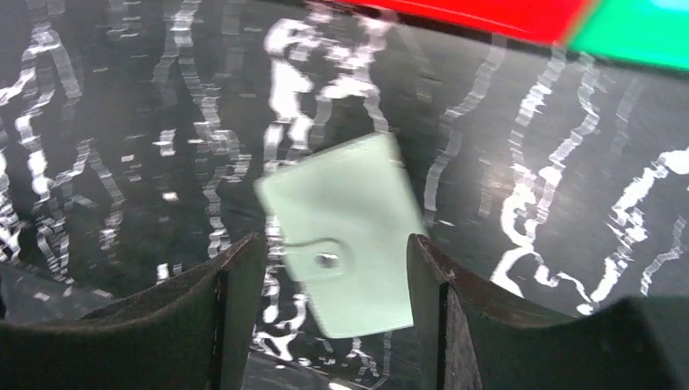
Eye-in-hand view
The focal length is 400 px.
I'm trying to tell which is farther from the camera, the surface at x=225, y=304 or the surface at x=374, y=84.
The surface at x=374, y=84
If you measured straight from the surface at x=348, y=310 to the surface at x=351, y=157 with a ruler, what would you get? In centimetres, please.
8.9 centimeters
what depth is the surface at x=570, y=31 at
In centimetres, please.
14.0 centimeters
